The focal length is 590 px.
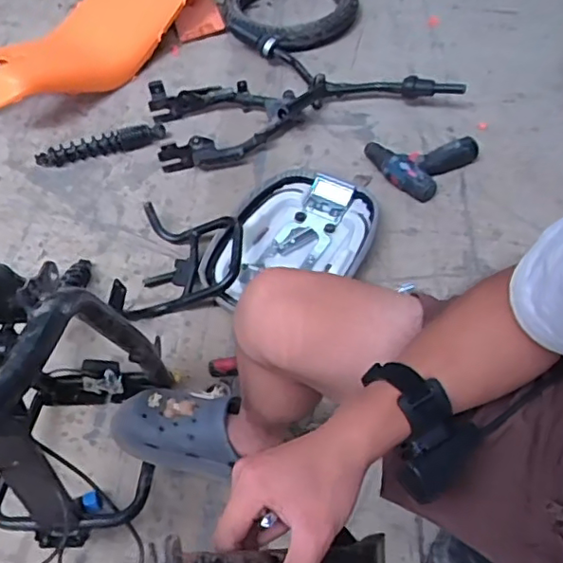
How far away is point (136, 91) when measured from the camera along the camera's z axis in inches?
61.09

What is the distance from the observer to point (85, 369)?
3.152ft

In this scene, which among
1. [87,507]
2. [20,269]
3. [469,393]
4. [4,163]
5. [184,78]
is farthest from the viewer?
[184,78]

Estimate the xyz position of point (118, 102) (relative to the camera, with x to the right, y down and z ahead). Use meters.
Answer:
(-0.421, -0.463, 1.539)

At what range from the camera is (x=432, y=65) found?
61.78 inches

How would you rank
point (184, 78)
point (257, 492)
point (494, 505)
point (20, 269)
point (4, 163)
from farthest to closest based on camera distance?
1. point (184, 78)
2. point (4, 163)
3. point (20, 269)
4. point (494, 505)
5. point (257, 492)

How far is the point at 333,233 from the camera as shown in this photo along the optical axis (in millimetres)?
1182

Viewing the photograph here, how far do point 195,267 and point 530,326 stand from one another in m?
0.815

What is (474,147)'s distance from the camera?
1282 millimetres

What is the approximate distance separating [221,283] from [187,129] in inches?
21.59

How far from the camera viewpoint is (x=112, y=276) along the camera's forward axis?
1.161 meters

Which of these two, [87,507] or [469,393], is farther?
[87,507]

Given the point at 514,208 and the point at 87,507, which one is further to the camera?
the point at 514,208

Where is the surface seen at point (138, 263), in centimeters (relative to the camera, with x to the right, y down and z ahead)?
(-28.3, -3.7, 118.0)

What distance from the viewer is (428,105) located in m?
1.416

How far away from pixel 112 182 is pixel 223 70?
0.474 m

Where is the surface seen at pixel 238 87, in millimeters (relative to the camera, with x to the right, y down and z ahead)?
(-105, -470, 1441)

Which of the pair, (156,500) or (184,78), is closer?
(156,500)

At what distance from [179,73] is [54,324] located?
1.174m

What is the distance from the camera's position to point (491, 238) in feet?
3.789

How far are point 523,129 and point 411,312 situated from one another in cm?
104.8

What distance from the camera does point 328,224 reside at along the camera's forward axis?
1.188 m

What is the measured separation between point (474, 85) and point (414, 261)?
607 millimetres
